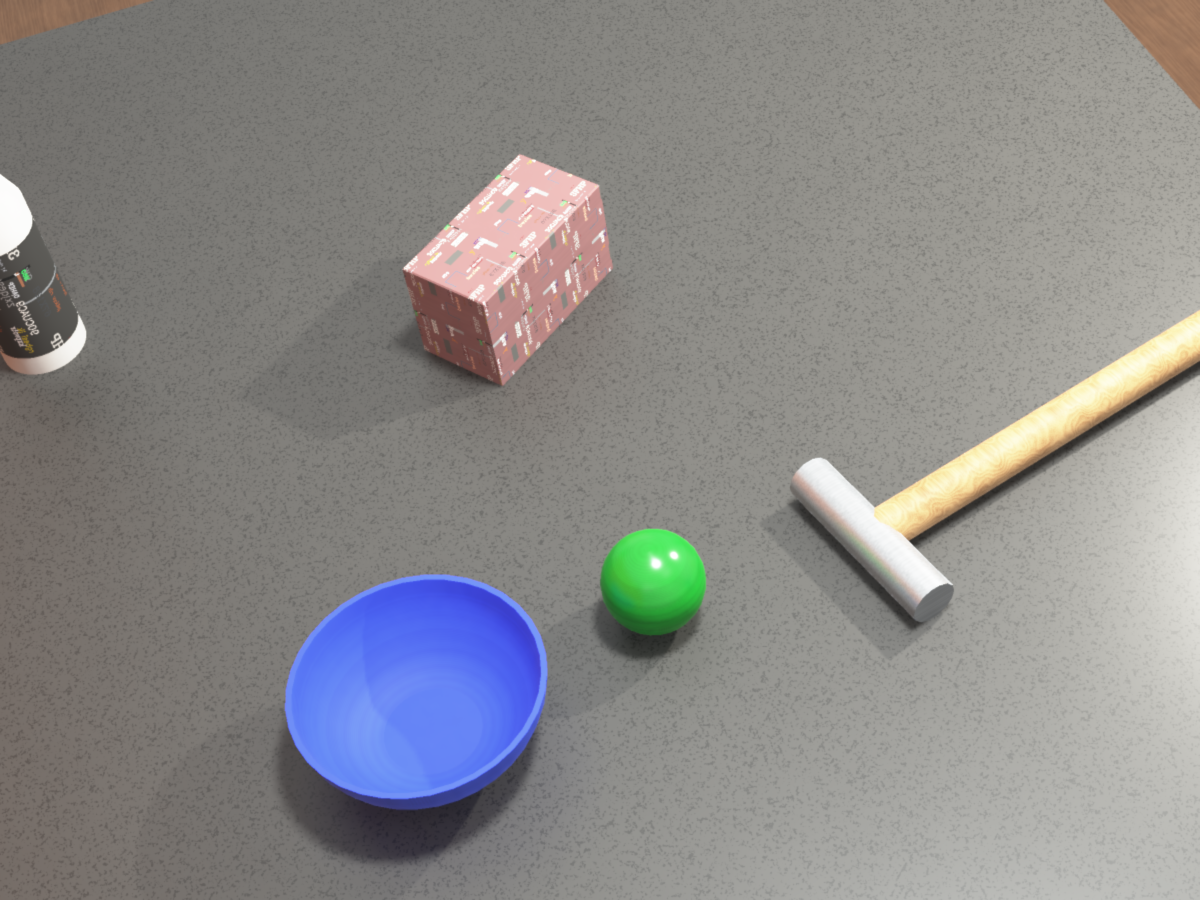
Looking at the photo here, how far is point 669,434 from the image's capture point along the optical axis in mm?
1109

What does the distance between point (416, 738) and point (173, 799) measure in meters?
0.131

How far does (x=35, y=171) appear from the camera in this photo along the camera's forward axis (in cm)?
134.4

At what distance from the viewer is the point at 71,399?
3.902 ft

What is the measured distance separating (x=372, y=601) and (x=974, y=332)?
401 millimetres

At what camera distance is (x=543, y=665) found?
3.122 ft

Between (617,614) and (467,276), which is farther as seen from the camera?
(467,276)

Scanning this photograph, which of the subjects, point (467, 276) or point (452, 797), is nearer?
point (452, 797)

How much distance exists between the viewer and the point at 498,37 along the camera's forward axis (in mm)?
1380

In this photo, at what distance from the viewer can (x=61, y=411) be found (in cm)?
118.3

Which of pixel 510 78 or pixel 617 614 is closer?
pixel 617 614

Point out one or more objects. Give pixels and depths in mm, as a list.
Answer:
- box (509, 268): 1113 mm
- ball (653, 582): 977 mm

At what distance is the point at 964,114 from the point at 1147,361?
0.270 m

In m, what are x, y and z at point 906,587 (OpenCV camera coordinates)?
(0.162, 0.072, 0.990)

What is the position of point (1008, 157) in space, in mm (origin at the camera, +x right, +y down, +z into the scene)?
(267, -191, 1229)

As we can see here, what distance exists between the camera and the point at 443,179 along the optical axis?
128.4cm

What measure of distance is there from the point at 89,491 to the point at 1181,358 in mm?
649

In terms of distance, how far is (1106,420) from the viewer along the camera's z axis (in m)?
1.075
